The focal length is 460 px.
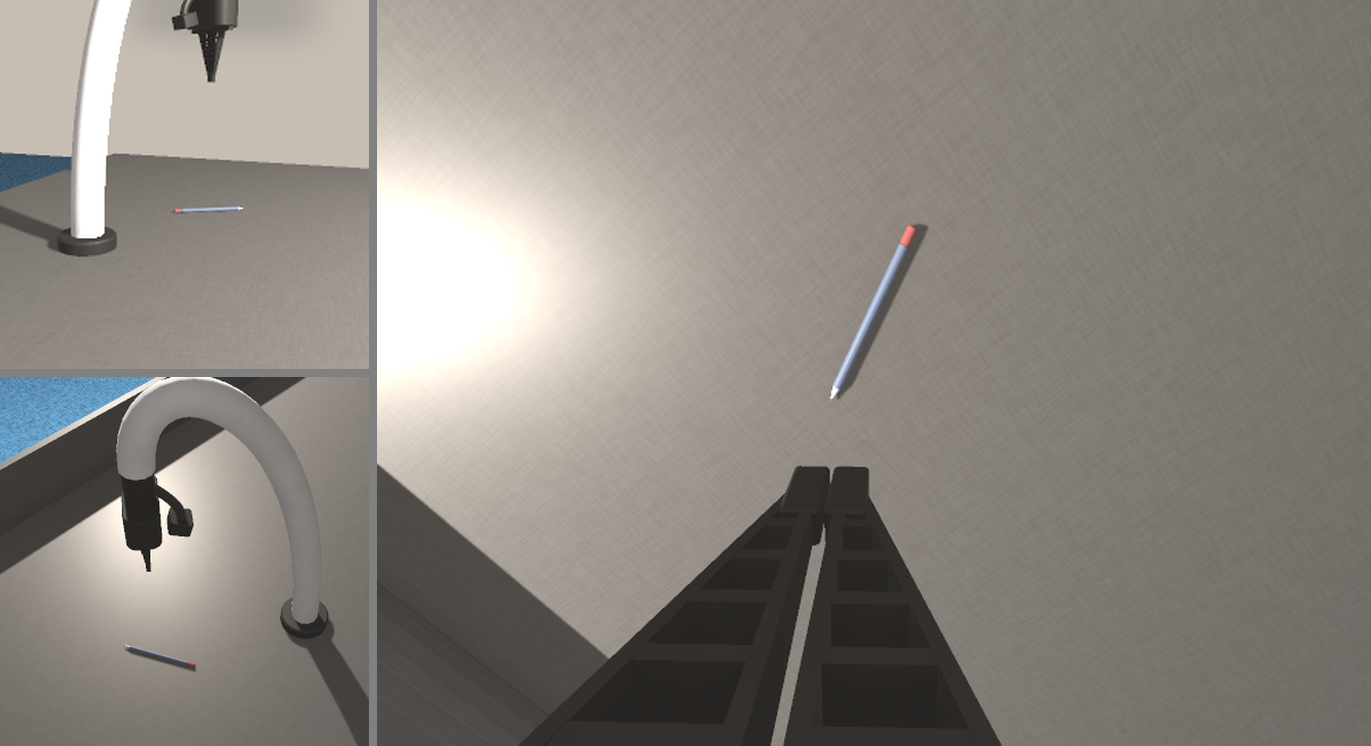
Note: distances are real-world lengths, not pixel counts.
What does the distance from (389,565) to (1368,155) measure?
83.4cm

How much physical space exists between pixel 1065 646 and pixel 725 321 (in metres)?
0.419

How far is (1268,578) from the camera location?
0.403m

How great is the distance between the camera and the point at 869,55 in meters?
0.293

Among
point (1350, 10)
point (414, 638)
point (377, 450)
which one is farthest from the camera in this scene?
point (414, 638)

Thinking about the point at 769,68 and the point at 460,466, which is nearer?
the point at 769,68

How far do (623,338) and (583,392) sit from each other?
0.191ft

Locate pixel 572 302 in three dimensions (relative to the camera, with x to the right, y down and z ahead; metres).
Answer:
(-0.224, -0.053, 0.341)

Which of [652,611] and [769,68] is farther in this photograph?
[652,611]

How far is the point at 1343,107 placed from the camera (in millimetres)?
297

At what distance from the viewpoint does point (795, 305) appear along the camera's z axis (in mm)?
340

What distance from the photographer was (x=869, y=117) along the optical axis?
303mm

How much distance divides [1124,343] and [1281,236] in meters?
0.123

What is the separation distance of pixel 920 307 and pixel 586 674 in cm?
47.6

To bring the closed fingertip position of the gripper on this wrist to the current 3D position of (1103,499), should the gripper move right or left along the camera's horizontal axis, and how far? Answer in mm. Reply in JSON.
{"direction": "right", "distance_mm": 200}

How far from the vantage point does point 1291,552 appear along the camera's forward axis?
39.5 centimetres

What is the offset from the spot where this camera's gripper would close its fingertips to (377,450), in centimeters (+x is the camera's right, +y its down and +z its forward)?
(-40.1, 4.1, 28.0)

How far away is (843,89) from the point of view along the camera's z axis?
0.298 m

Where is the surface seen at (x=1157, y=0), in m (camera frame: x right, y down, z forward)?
(0.174, -0.228, 0.282)

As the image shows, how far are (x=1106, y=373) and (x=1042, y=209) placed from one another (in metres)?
0.133

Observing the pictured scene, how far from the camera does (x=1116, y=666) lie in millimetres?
434

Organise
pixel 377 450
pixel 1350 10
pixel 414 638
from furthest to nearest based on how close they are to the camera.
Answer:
pixel 414 638 → pixel 377 450 → pixel 1350 10

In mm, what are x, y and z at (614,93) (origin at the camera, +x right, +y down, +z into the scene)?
(-170, -183, 301)

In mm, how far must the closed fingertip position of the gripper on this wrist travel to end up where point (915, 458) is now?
282

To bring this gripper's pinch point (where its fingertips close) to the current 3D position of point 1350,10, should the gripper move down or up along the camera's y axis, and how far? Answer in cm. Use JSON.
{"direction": "up", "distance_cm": 24.6}

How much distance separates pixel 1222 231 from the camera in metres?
0.320
